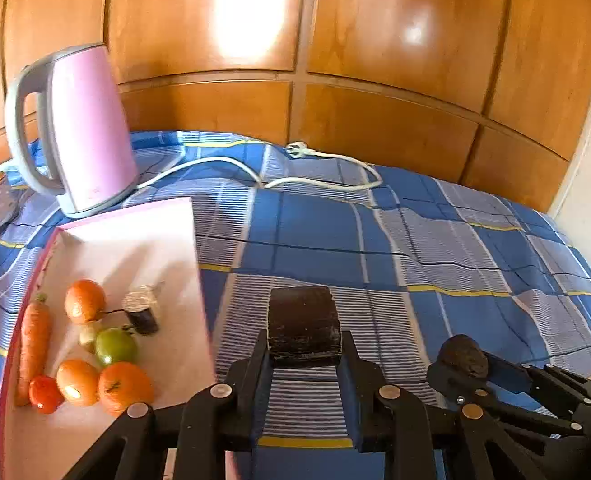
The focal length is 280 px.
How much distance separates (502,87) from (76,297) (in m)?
0.730

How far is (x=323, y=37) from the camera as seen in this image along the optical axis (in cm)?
37.5

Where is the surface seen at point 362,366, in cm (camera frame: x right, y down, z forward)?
(2.3, 4.3, 8.6)

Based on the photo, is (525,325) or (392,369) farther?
(525,325)

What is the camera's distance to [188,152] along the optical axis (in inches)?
18.33

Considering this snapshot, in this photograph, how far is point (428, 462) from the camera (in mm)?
42

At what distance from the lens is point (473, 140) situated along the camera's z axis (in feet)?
1.541

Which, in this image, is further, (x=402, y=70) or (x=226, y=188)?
(x=402, y=70)

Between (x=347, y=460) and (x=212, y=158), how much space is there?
451mm

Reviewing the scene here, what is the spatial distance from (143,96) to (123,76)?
0.066 meters

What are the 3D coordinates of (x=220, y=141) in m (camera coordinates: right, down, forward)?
(-0.137, -0.180, 0.471)

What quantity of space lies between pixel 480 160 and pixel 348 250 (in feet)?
1.450

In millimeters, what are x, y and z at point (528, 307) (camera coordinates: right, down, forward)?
(292, 77, 249)

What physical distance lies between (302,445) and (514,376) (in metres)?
0.150

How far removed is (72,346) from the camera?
0.538 feet

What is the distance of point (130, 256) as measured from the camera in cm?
25.5

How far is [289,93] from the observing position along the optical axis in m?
0.441

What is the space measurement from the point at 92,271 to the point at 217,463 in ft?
0.886

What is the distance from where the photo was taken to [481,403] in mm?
97

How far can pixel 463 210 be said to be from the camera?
16.53 inches

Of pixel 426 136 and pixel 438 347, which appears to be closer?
pixel 438 347

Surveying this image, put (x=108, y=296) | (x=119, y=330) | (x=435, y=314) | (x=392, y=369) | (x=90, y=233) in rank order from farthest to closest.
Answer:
(x=90, y=233)
(x=435, y=314)
(x=108, y=296)
(x=392, y=369)
(x=119, y=330)

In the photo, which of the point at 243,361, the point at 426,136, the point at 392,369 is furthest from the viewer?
the point at 426,136
